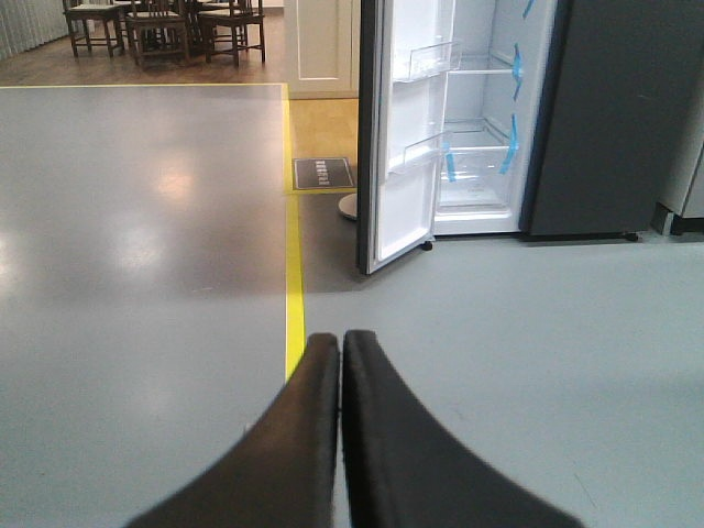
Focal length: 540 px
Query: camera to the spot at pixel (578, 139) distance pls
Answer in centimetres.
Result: It's about 188.6 cm away.
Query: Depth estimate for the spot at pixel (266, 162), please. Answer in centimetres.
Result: That's 291.4 cm.
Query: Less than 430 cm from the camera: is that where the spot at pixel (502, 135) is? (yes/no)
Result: yes
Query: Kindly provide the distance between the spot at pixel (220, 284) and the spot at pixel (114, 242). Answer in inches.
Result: Just about 22.1 in.
